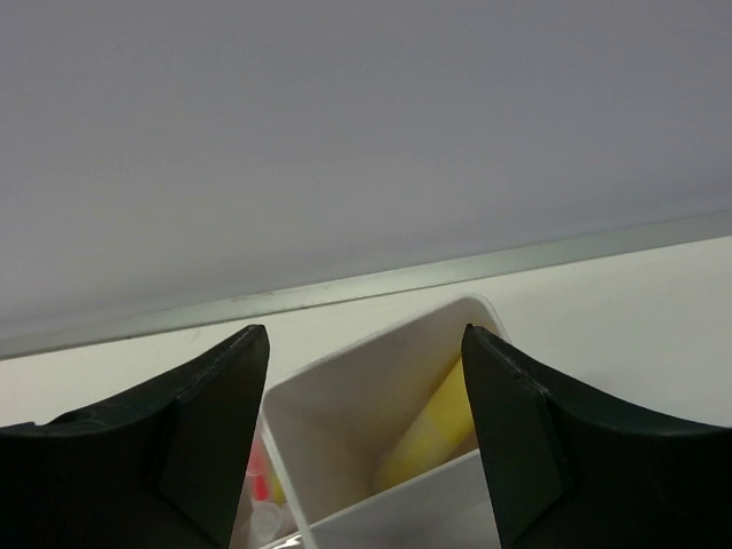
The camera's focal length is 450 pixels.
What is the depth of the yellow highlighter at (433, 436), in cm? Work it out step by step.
True span ~ 2.2 cm
Edges: (414, 422), (453, 450)
Apparent span = sqrt((453 - 414)**2 + (450 - 422)**2) = 48 px
Depth = focal length * true span / apparent span = 450 * 2.2 / 48 = 20.6 cm
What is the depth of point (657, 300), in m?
0.275
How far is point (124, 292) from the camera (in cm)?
41.0
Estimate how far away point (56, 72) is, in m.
0.219
